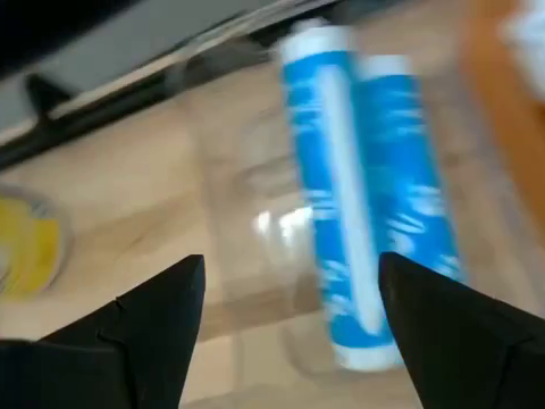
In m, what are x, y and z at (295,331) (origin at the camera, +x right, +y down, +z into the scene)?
(0.018, 0.101, 0.292)

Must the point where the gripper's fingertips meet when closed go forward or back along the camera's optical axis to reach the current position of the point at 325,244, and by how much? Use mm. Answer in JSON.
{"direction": "forward", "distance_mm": 122}

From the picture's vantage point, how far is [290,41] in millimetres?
236

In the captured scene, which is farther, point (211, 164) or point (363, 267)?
point (211, 164)

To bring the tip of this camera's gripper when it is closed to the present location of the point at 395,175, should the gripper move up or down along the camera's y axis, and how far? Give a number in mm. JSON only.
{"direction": "up", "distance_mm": 39}

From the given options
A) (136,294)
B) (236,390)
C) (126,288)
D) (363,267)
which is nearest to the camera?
(136,294)

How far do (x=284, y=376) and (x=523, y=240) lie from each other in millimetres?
204

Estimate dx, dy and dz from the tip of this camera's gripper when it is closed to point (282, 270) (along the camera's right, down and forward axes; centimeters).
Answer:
(0.1, 3.4, 19.2)

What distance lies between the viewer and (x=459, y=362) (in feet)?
0.23

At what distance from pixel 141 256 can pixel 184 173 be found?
0.09 metres

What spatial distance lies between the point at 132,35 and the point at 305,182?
236mm

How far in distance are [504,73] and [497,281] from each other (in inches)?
5.61

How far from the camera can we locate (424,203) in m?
0.23

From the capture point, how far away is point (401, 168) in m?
0.24

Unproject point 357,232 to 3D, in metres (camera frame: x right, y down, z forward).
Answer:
(0.051, 0.017, 0.222)

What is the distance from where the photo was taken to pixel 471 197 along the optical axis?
0.909 ft

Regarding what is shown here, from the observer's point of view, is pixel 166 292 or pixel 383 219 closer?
pixel 166 292

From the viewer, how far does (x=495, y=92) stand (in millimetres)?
262

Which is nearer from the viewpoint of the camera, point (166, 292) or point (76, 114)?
point (166, 292)

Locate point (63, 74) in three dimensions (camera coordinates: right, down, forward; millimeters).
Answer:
(-206, -128, 353)

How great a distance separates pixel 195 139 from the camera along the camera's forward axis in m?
0.34

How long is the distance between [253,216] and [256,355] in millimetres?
113

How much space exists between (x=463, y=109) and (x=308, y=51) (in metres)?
0.14

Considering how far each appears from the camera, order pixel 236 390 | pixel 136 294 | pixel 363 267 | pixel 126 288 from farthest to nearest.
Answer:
pixel 126 288 > pixel 236 390 > pixel 363 267 > pixel 136 294

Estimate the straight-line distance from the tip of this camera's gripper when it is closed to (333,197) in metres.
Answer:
0.12

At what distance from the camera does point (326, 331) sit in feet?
0.94

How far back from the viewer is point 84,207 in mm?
354
